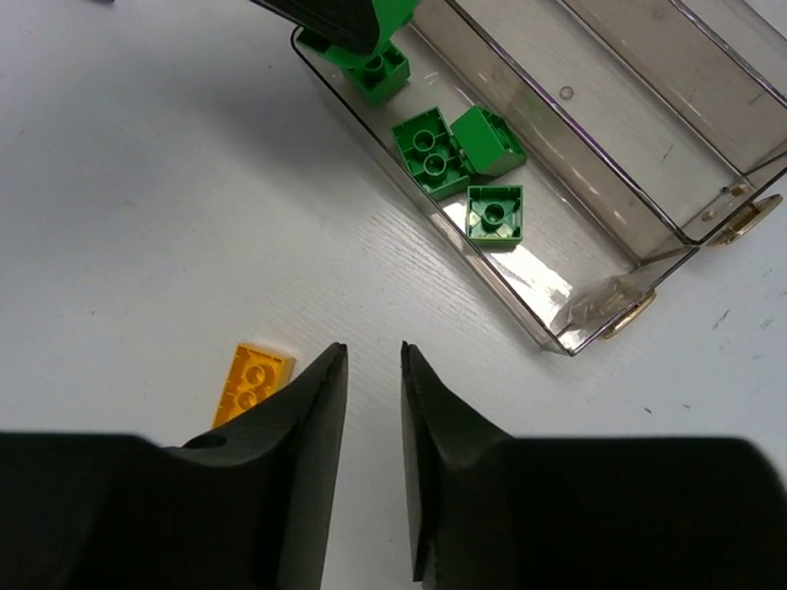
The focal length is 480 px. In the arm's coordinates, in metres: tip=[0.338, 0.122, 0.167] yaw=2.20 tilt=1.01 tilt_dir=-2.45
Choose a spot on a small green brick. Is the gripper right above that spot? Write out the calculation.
Small green brick: pixel (493, 153)
Where the gripper would land: (410, 358)
Offset right in the image ~ 0.049 m
Offset up in the image ~ 0.110 m
Image right, in the arm's axes = (cos(yaw), sin(yaw)) = (cos(2.20), sin(2.20)) = (-0.589, 0.808)
Image up, in the arm's axes = (-sin(yaw), cos(yaw)) = (-0.808, -0.589)
Move = offset right * image right + offset up * image up = 0.049 * (-0.589, 0.808) + 0.110 * (-0.808, -0.589) = (-0.118, -0.025) m
Goal = tip + move = (0.338, 0.122) + (-0.118, -0.025) = (0.220, 0.097) m
Distance to move = sqrt((-0.118)**2 + (-0.025)**2) = 0.121 m
Lined up (within 0.02 m)? 0.121 >= 0.02, so no
